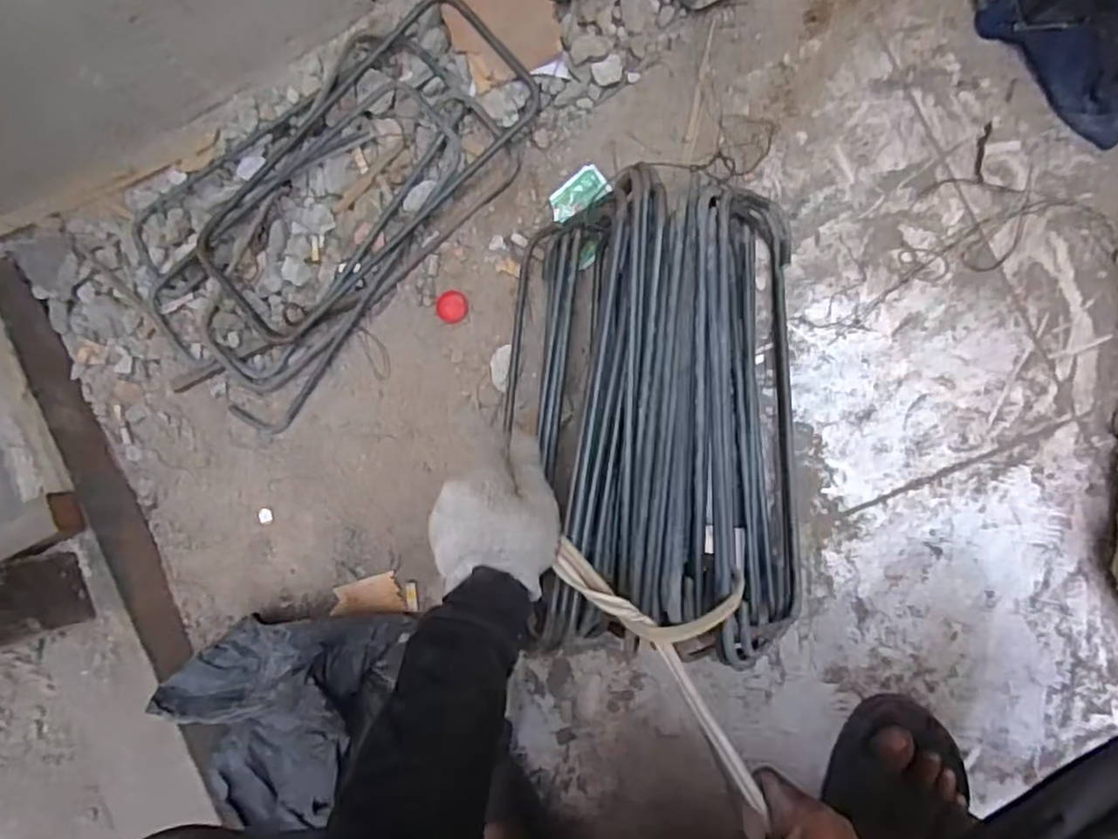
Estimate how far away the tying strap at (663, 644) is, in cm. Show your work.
Edge pixels: (556, 554), (767, 810)
True size ~ 22.5 cm
Size in the image = sqrt((767 - 556)**2 + (810 - 554)**2) = 332 px
Focal length ~ 690 px
Distance from the camera = focal length * true size / size in the image = 690 * 22.5 / 332 = 46.8 cm
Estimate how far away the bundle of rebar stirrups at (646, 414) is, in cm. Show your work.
Edge pixels: (670, 183), (686, 656)
True size ~ 38.7 cm
Size in the image = sqrt((686 - 670)**2 + (656 - 183)**2) = 473 px
Distance from the camera = focal length * true size / size in the image = 690 * 38.7 / 473 = 56.5 cm
